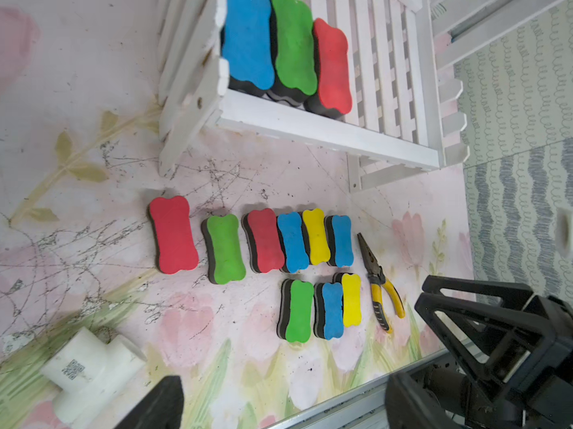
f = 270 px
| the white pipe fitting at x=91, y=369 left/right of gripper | Left. |
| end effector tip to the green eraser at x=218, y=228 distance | 0.22m. |
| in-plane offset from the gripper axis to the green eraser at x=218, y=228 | Left by 0.07m, down by 0.04m. |
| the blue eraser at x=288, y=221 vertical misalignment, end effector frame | Down by 0.05m. |
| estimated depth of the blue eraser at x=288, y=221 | 0.35m. |
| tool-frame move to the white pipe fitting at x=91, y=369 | Left by 0.15m, down by 0.09m, forward by 0.08m. |
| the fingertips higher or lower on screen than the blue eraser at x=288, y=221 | Lower. |
